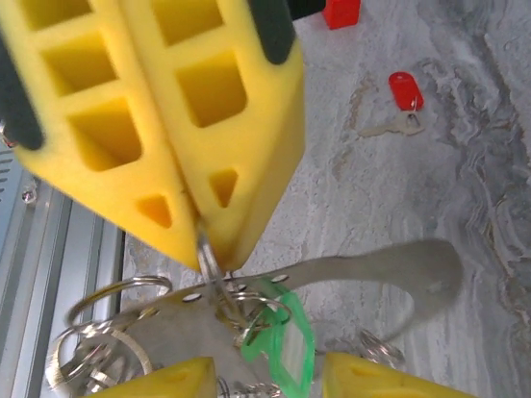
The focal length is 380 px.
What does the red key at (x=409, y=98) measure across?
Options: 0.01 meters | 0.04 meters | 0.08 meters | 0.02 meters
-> 0.02 meters
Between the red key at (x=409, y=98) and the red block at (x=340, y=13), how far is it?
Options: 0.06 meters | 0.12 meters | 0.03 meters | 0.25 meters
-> 0.12 meters
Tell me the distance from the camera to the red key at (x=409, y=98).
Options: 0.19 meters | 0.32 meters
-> 0.32 meters
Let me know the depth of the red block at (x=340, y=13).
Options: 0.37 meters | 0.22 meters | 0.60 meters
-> 0.37 meters
